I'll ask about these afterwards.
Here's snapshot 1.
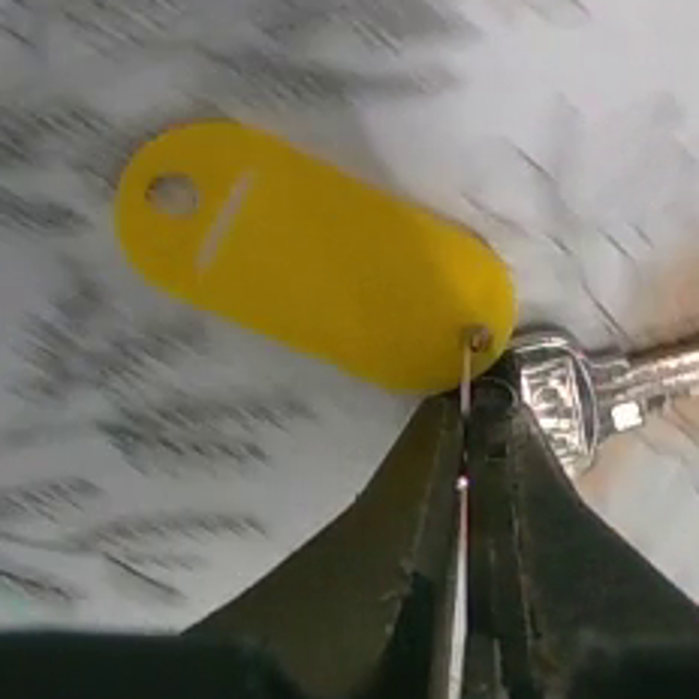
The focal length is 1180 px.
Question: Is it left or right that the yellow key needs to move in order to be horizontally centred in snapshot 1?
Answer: Right.

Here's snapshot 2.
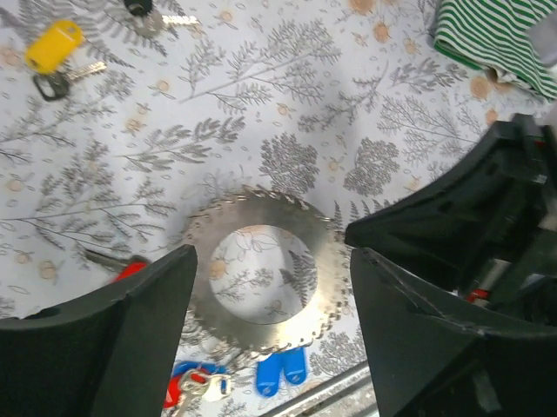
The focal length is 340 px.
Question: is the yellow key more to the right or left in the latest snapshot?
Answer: Left.

